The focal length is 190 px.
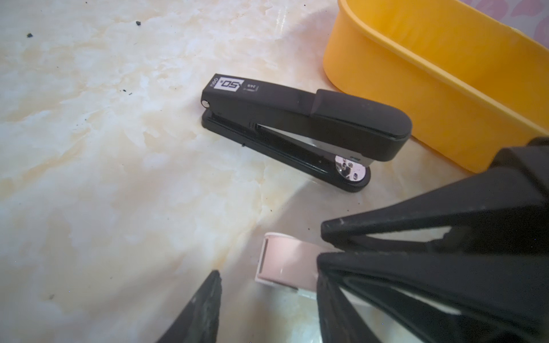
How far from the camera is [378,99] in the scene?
0.19 meters

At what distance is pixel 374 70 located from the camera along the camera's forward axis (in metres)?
0.17

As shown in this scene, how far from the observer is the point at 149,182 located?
0.455 feet

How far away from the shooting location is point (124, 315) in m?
0.11

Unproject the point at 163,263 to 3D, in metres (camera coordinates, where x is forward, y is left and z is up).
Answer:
(0.119, 0.064, -0.054)

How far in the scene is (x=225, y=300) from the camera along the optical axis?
11.7cm

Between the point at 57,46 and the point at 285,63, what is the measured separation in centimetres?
21.9

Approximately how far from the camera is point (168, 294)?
11.3cm

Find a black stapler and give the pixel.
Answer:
[296, 119]

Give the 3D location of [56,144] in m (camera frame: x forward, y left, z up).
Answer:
(0.139, 0.152, 0.018)

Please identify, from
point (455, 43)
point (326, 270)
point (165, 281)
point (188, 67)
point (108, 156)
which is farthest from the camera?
point (455, 43)

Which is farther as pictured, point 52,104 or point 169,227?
point 52,104

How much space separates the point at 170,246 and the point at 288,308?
0.274 feet

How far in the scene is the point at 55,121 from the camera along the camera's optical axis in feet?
0.48

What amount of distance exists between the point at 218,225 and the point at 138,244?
4.9 cm

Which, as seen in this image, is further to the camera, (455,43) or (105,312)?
(455,43)

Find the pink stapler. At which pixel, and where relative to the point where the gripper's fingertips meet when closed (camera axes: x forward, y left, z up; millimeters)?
(283, 260), offset (11, -10, 5)

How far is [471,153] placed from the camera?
0.18 m

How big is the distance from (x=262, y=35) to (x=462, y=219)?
0.25 m
